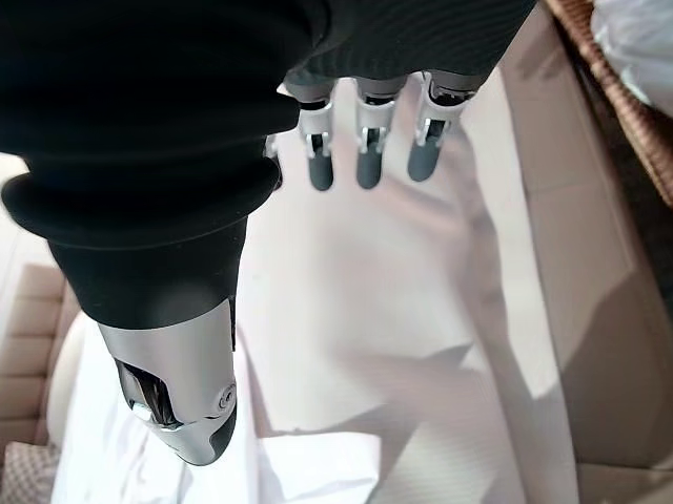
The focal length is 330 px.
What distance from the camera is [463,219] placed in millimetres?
336

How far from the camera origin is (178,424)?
0.267 ft

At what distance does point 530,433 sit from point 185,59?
324 mm

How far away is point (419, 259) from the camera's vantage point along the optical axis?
30.0 centimetres

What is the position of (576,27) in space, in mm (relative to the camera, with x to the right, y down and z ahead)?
(292, -272, 378)

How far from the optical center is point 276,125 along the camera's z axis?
0.197ft

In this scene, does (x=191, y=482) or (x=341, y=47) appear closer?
(x=341, y=47)

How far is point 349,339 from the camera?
26.1cm

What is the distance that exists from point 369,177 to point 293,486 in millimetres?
202

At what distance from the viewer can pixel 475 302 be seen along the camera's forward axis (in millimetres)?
302

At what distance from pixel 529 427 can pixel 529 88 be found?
13.47 inches

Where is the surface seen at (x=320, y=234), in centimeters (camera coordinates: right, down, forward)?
(-0.1, -2.8, 29.3)

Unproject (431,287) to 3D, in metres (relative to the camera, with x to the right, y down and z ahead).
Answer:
(0.097, 0.019, 0.293)

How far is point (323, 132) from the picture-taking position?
150 mm

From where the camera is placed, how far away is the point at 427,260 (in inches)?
11.96

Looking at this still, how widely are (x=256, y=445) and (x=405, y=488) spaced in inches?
4.25

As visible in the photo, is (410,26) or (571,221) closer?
(410,26)

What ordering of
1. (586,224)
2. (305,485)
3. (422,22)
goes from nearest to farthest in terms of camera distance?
1. (422,22)
2. (305,485)
3. (586,224)

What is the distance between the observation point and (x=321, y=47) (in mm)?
66

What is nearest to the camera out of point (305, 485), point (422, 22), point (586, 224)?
point (422, 22)

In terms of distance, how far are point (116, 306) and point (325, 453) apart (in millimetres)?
203

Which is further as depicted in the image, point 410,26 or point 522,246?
point 522,246

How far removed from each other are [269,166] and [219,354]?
44mm
